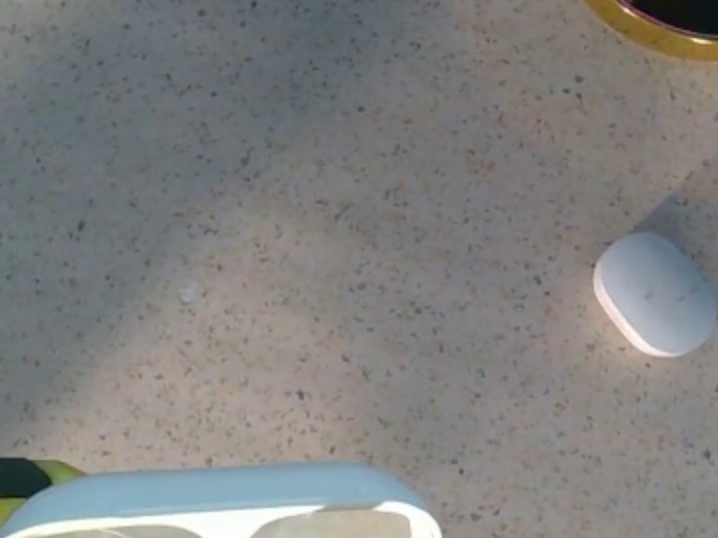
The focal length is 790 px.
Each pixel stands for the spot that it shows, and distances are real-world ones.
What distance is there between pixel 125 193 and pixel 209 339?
85mm

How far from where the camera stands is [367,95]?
1.299 ft

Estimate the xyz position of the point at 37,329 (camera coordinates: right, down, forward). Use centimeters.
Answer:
(-15.3, 2.9, 38.2)

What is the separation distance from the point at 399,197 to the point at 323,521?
0.289 meters

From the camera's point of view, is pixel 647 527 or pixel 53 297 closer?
pixel 647 527

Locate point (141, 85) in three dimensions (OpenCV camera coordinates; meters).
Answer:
(-0.109, -0.093, 0.406)

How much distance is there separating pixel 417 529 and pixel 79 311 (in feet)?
1.018

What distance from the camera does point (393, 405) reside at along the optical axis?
36.2 centimetres

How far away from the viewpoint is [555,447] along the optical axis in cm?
35.3

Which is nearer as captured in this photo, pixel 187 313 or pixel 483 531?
pixel 483 531

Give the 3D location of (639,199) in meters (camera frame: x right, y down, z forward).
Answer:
(0.137, -0.034, 0.375)

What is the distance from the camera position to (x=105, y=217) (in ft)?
1.286

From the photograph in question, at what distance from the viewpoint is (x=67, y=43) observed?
0.413 m

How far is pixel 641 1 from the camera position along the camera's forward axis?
37.5 cm

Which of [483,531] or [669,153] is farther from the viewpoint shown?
[669,153]

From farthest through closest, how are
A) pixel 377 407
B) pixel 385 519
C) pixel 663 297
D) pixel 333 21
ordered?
pixel 333 21
pixel 377 407
pixel 663 297
pixel 385 519

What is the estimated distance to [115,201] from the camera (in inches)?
15.49

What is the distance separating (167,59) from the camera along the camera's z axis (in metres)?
0.408

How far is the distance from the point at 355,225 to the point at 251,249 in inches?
2.02

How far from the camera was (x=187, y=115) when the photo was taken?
1.314ft

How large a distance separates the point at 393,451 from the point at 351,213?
0.115 m

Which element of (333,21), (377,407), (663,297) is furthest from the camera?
(333,21)

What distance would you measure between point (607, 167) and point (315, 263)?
150 millimetres
